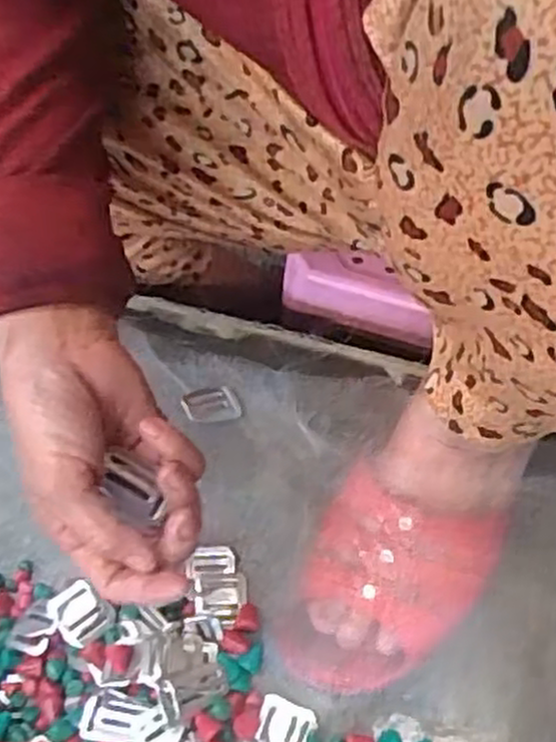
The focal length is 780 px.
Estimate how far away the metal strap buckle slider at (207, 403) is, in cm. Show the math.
Edges: (182, 411), (240, 402)
Physical span ≈ 4.0 cm
Span in pixels = √((240 - 182)² + (411 - 402)²) = 59 px
Distance = focal length · physical span / span in pixels = 780 · 4.0 / 59 = 52.9 cm
